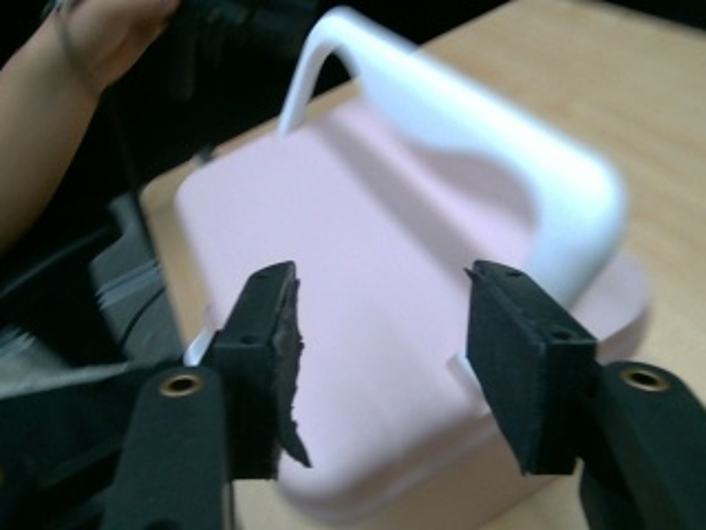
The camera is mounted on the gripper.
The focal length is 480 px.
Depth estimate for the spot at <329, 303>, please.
The depth is 20.4 centimeters.

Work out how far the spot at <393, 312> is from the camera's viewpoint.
Approximately 19.3 centimeters.

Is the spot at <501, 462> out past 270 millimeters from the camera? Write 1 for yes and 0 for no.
0

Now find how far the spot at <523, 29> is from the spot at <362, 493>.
About 61.5 centimeters.

